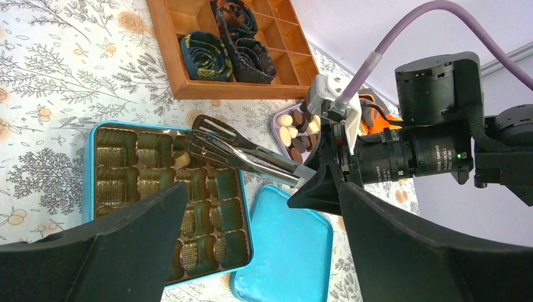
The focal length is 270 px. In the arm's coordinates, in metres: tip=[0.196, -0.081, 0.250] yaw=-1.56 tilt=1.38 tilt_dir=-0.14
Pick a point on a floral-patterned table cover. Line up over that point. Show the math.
Floral-patterned table cover: at (83, 75)
Where the gripper would land: (145, 240)
Error right in the image ≈ -0.115 m
Error up in the image ≈ 0.193 m
Image right, in the arm's axes = (cos(yaw), sin(yaw)) = (cos(-1.56), sin(-1.56)) = (0.011, -1.000)
Image up, in the arm's axes = (-sin(yaw), cos(yaw)) = (1.000, 0.011)
Move = error right × image right + error up × image up = -0.115 × (0.011, -1.000) + 0.193 × (1.000, 0.011) = (0.192, 0.117) m
New position = tip + move = (0.196, -0.081) + (0.192, 0.117) = (0.388, 0.036) m
Distance to move = √(0.192² + 0.117²) = 0.225 m
Lined up before the move (within 0.02 m)? 0.225 ≥ 0.02, so no
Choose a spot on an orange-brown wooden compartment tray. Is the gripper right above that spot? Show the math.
Orange-brown wooden compartment tray: at (180, 16)
Where the gripper would land: (145, 240)
Error right in the image ≈ -0.016 m, ignoring height (the point only appears right of the landing spot because of the viewpoint)
Error up in the image ≈ 0.380 m
Image right, in the arm's axes = (cos(yaw), sin(yaw)) = (cos(-1.56), sin(-1.56)) = (0.011, -1.000)
Image up, in the arm's axes = (-sin(yaw), cos(yaw)) = (1.000, 0.011)
Move = error right × image right + error up × image up = -0.016 × (0.011, -1.000) + 0.380 × (1.000, 0.011) = (0.380, 0.020) m
New position = tip + move = (0.196, -0.081) + (0.380, 0.020) = (0.576, -0.061) m
Distance to move = √(0.380² + 0.020²) = 0.381 m
Lined up (within 0.02 m)? 0.381 ≥ 0.02, so no
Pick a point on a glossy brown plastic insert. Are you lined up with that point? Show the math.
Glossy brown plastic insert: at (136, 150)
Where the gripper would land: (145, 240)
Error right in the image ≈ -0.039 m
Error up in the image ≈ 0.092 m
Image right, in the arm's axes = (cos(yaw), sin(yaw)) = (cos(-1.56), sin(-1.56)) = (0.011, -1.000)
Image up, in the arm's axes = (-sin(yaw), cos(yaw)) = (1.000, 0.011)
Move = error right × image right + error up × image up = -0.039 × (0.011, -1.000) + 0.092 × (1.000, 0.011) = (0.092, 0.040) m
New position = tip + move = (0.196, -0.081) + (0.092, 0.040) = (0.288, -0.041) m
Distance to move = √(0.092² + 0.040²) = 0.100 m
Lined up (within 0.02 m)? 0.100 ≥ 0.02, so no
